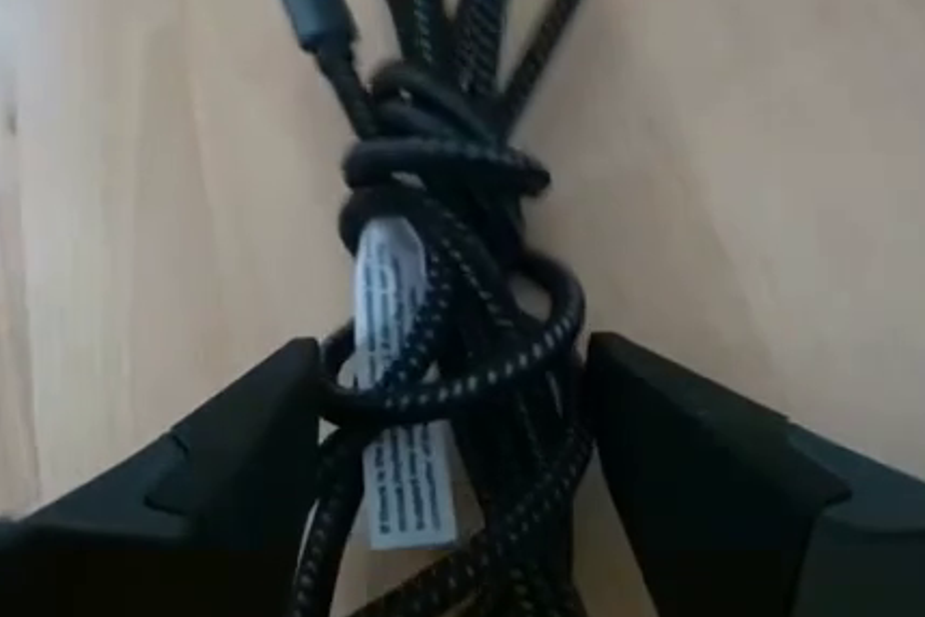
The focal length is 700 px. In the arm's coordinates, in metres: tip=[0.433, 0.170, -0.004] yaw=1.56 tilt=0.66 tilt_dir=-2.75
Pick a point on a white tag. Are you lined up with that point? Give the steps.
White tag: at (408, 486)
Spot straight below the gripper: (468, 369)
Gap right in the picture ~ -0.007 m
Gap up in the picture ~ -0.017 m
Picture right, in the arm's axes = (cos(yaw), sin(yaw)) = (cos(1.56), sin(1.56)) = (0.011, 1.000)
Picture up, in the arm's axes = (-sin(yaw), cos(yaw)) = (-1.000, 0.011)
Move = gap right * picture right + gap up * picture up = -0.007 * (0.011, 1.000) + (-0.017) * (-1.000, 0.011) = (0.017, -0.007) m
New position = tip + move = (0.433, 0.170) + (0.017, -0.007) = (0.450, 0.163) m
Distance to move = sqrt(0.017**2 + (-0.007)**2) = 0.018 m
Lined up (within 0.02 m)? 0.018 < 0.02, so yes
